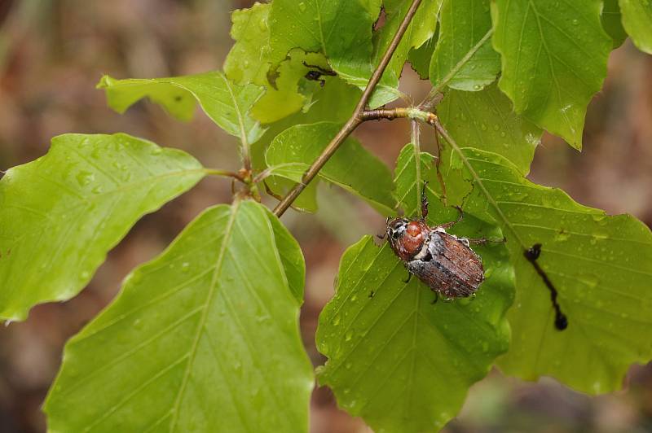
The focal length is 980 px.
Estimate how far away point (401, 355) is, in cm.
23.4
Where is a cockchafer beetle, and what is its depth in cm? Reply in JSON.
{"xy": [436, 254], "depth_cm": 23.4}
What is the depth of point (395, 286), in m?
0.232
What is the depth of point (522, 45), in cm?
21.2
